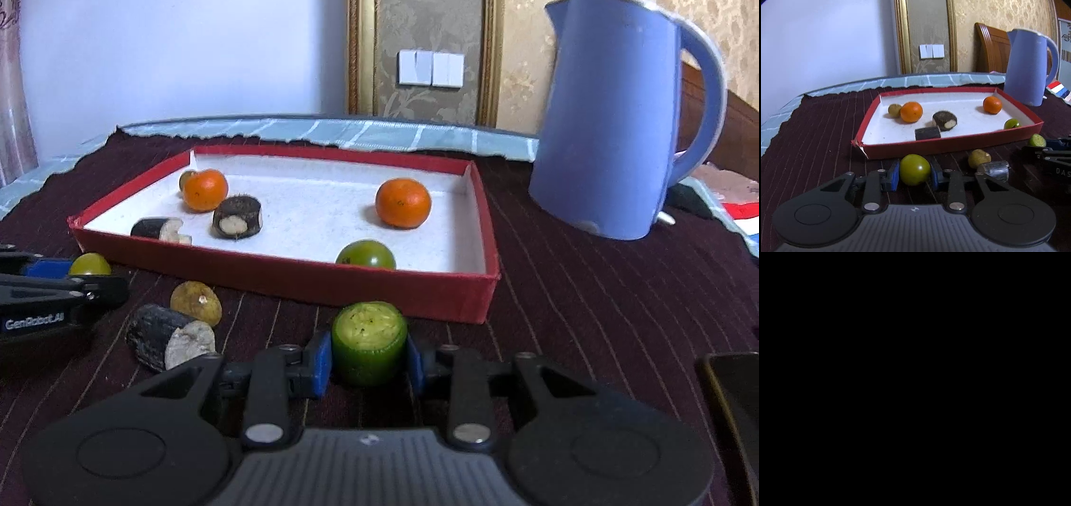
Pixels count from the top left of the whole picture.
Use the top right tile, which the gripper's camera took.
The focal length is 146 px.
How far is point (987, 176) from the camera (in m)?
0.088
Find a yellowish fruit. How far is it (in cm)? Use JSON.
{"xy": [894, 110], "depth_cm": 28.7}
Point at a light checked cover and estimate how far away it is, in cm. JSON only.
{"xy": [896, 81], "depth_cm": 55.6}
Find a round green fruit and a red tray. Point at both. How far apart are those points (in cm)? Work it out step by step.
Round green fruit: pixel (915, 169), depth: about 13.2 cm
Red tray: pixel (955, 142), depth: about 19.0 cm
Gap across the image: about 5.7 cm
Depth gap = 19.0 - 13.2 = 5.8 cm
Straight-line distance = sqrt(gap across the image^2 + depth gap^2) = sqrt(5.7^2 + 5.8^2) = 8.1 cm
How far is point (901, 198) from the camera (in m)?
0.150
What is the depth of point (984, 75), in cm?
57.0
